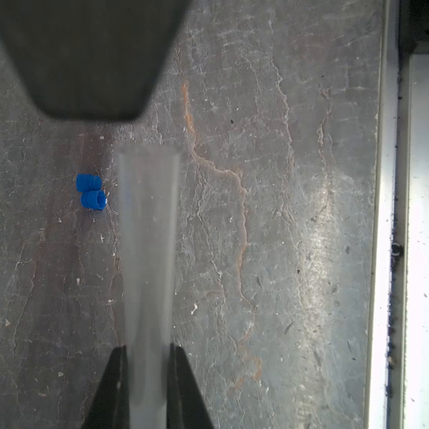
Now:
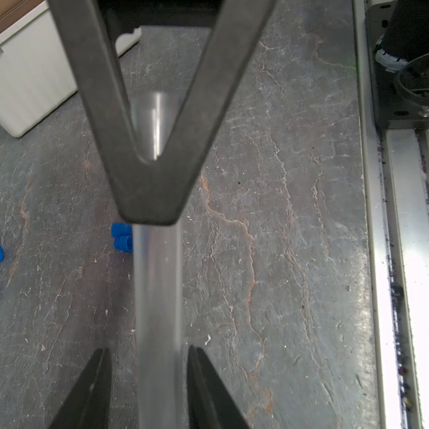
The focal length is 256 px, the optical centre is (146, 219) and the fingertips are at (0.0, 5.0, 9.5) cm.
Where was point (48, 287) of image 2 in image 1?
[5, 253]
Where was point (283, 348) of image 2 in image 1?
[274, 315]
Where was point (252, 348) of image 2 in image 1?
[242, 316]
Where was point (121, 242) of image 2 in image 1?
[90, 198]
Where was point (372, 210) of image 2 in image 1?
[382, 159]
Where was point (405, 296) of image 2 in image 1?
[405, 256]
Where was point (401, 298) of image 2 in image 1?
[399, 258]
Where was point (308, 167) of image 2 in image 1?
[315, 103]
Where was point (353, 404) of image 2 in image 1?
[342, 368]
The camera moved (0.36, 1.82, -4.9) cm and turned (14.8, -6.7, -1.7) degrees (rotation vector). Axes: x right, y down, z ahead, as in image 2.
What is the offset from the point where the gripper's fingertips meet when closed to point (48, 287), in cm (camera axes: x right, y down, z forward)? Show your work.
In image 1: (5, 253)
Lens distortion: small, but non-square pixels can throw off triangulation
Depth by eye ≈ 29.7 cm
Right of the camera ≈ -11.5 cm
Down from the camera ≈ 7.4 cm
Offset = (right, down, depth) - fingertips = (-11.5, 7.4, 29.7) - (0.0, 5.0, 9.5) = (-11.5, 2.4, 20.2) cm
If I closed now, would that point be between the fingertips? no
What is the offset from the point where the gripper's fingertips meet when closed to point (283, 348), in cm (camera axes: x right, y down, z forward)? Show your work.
In image 1: (274, 315)
Lens distortion: small
Corrected for the turn = (274, 315) rotated by (-14.8, 6.7, 1.7) degrees = (334, 418)
Shift in y = 418 - 348 = 70 px
Pixels from centre = 418 - 219 = 199 px
Depth = (focal length * move down - pixels from centre * move ahead) / shift = (256 * 1.82 - 199 * (-4.9)) / 70 = (465.92 - (-975.1)) / 70 = 1441.02 / 70 = 20.6 cm
Right of the camera ≈ 11.0 cm
Down from the camera ≈ 9.7 cm
Offset = (right, down, depth) - fingertips = (11.0, 9.7, 20.6) - (0.0, 5.0, 9.5) = (11.0, 4.7, 11.1) cm
If I closed now, would that point be between the fingertips? no
